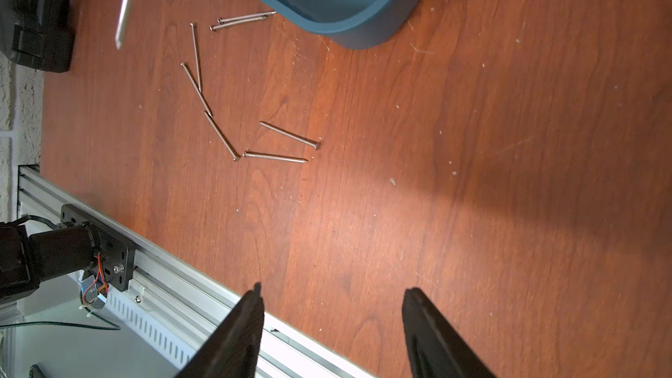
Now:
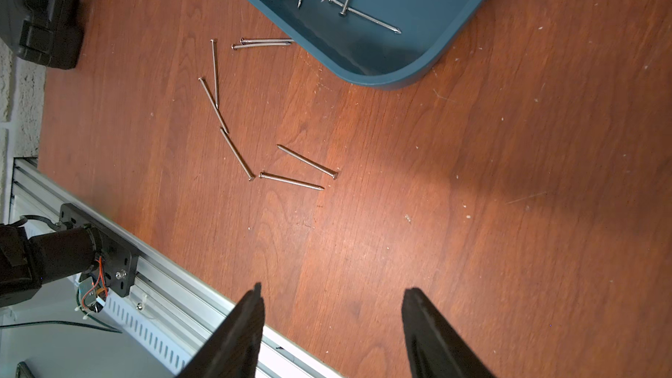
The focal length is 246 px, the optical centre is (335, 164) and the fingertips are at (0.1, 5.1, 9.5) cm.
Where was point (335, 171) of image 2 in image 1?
[318, 141]
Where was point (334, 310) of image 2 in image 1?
[325, 285]
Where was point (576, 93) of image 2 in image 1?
[560, 28]
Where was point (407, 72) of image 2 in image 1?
[370, 12]
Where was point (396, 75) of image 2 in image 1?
[360, 17]
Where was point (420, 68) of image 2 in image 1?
[383, 6]
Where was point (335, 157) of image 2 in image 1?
[317, 127]
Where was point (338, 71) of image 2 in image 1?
[306, 24]
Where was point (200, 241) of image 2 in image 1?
[191, 228]
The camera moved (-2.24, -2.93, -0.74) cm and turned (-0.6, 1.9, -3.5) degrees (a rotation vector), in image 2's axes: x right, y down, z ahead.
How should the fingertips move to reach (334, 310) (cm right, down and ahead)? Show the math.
In image 1: (325, 285)
Lens distortion: small, but non-square pixels can throw off triangulation
Depth ≈ 24.1 cm
Right of the camera ≈ -0.1 cm
Down from the camera ≈ 13.3 cm
From the fingertips = (right, down, depth) - fingertips = (-0.1, 13.3, 24.1) - (0.1, 5.1, 9.5) = (-0.2, 8.2, 14.6) cm
Between the fingers? no
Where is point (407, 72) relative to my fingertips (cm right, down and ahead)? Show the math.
In image 1: (370, 12)
Lens distortion: small
With the camera's turn undone = (370, 12) rotated by (0.6, -1.9, 3.5) degrees = (371, 11)
Shift in y = 11 - 72 = -61 px
Pixels from centre = 11 - 164 = -153 px
Depth = (focal length · move down - pixels from centre · move ahead) / shift = (246 · (-2.93) - (-153) · (-0.74)) / (-61) = (-720.78 - 113.22) / (-61) = -834 / (-61) = 13.7 cm
Right of the camera ≈ 4.0 cm
Down from the camera ≈ -4.8 cm
From the fingertips = (right, down, depth) - fingertips = (4.0, -4.8, 13.7) - (0.1, 5.1, 9.5) = (3.9, -9.9, 4.2) cm
Between the fingers? no
